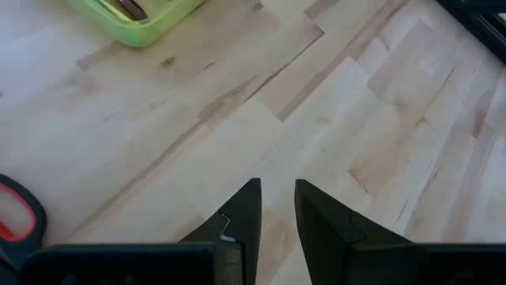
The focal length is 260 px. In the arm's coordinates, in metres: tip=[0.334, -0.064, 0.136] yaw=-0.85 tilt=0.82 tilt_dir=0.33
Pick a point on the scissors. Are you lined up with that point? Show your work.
Scissors: at (18, 245)
Where the gripper would land, going straight down: (210, 220)
Offset right in the picture ≈ -0.129 m
Offset up in the picture ≈ -0.021 m
Picture right, in the arm's axes = (cos(yaw), sin(yaw)) = (cos(-0.85), sin(-0.85)) = (0.660, -0.751)
Picture up, in the arm's axes = (-sin(yaw), cos(yaw)) = (0.751, 0.660)
Move = offset right · picture right + offset up · picture up = -0.129 · (0.660, -0.751) + (-0.021) · (0.751, 0.660) = (-0.101, 0.083) m
Goal = tip + move = (0.334, -0.064) + (-0.101, 0.083) = (0.233, 0.019) m
Length of the move = √((-0.101)² + 0.083²) = 0.131 m
Lined up (within 0.02 m)? 0.131 ≥ 0.02, so no
